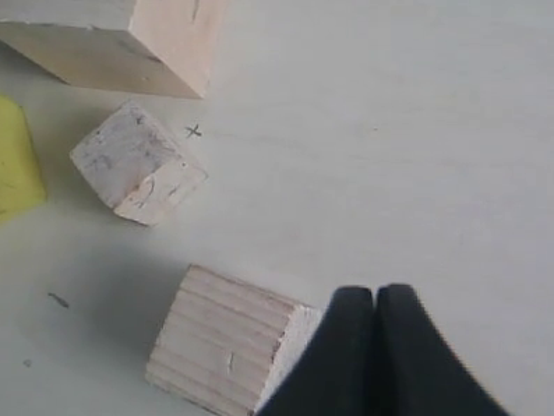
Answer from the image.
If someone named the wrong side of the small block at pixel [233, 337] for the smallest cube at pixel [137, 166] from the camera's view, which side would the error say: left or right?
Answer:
Right.
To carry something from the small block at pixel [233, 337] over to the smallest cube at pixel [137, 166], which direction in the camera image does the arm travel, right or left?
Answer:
Left.
